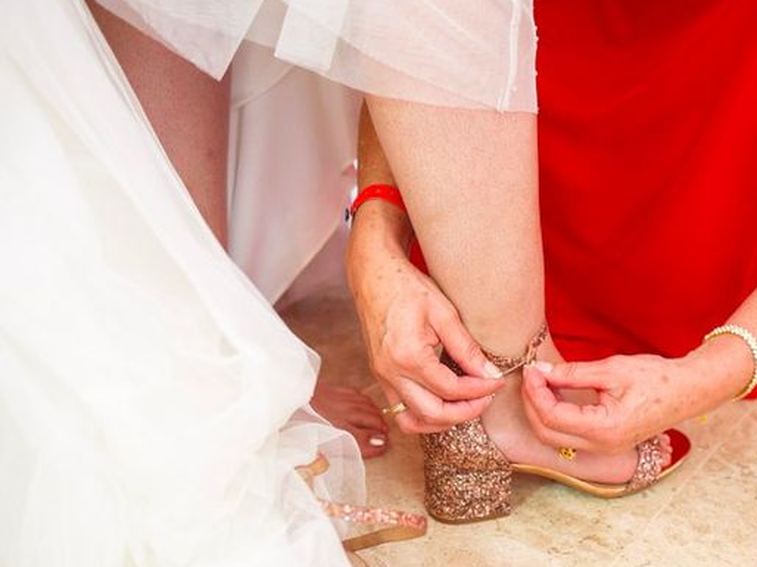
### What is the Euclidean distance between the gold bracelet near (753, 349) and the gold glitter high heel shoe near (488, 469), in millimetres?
255

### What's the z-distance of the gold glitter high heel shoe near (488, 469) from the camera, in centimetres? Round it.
129

